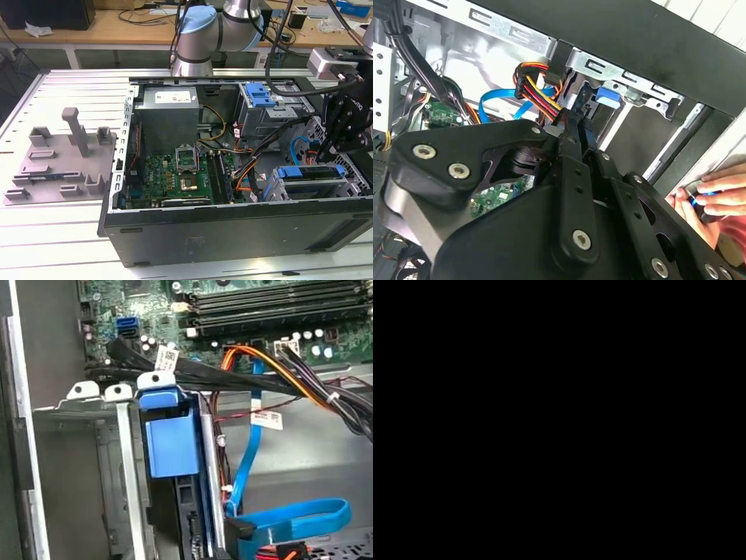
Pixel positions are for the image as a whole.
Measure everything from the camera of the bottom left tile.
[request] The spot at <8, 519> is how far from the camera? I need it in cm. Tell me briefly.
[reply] Maybe 16.3 cm.
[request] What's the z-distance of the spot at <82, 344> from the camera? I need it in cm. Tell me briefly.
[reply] About 31.3 cm.
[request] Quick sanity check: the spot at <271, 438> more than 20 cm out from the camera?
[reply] Yep
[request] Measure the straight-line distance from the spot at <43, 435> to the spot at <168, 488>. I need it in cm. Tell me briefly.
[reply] Just about 9.2 cm.
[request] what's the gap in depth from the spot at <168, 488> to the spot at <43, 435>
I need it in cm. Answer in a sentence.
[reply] It's 4.8 cm deeper.
